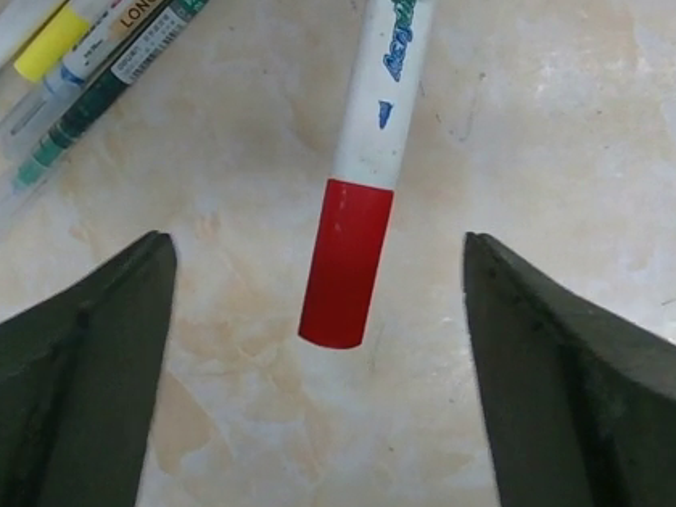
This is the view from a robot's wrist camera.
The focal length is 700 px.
**How wide do my fingers need to spread to hold the red cap @ (356, 205), in cm?**
1.2 cm

**Could you tell me how long the red cap @ (356, 205) is in the real world?
a: 1.8 cm
b: 3.0 cm**
b

**Need depth of the yellow cap @ (68, 26) from the camera.
a: 42.2 cm
b: 13.1 cm
c: 23.5 cm
d: 7.3 cm**
c

